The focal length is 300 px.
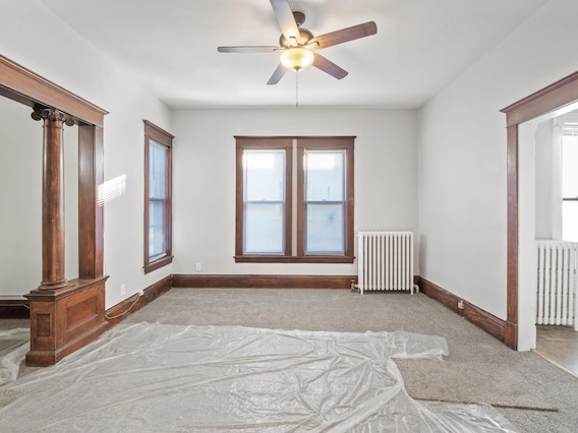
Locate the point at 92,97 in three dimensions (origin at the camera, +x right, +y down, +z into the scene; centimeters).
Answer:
(-196, -119, 304)

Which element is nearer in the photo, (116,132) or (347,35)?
(347,35)

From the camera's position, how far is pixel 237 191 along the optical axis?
16.3 ft

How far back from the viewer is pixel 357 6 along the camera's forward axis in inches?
92.8

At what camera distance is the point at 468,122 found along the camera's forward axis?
3386 mm

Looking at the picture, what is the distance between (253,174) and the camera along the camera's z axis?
5.05 m

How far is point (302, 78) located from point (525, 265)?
122 inches

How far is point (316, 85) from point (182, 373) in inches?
139

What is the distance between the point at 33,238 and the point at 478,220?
16.9 feet

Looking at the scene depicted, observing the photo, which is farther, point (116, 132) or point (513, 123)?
point (116, 132)

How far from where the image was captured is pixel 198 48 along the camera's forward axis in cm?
305

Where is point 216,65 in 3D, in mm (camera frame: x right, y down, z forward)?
(-817, -1701, 3411)

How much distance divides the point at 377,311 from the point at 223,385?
2276mm

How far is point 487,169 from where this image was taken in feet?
10.0

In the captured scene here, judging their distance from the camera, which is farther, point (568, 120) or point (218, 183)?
point (218, 183)

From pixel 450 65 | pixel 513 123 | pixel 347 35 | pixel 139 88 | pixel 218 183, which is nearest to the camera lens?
pixel 347 35

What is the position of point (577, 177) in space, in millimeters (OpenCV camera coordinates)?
(3524, -477, 3605)

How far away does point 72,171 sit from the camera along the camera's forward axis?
3.38 meters

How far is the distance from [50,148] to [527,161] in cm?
411

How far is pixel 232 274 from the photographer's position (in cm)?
497

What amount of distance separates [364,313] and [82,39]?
4.16m

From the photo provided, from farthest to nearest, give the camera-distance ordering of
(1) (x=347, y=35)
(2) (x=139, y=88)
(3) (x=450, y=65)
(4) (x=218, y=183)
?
(4) (x=218, y=183)
(2) (x=139, y=88)
(3) (x=450, y=65)
(1) (x=347, y=35)

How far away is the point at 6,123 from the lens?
363 cm
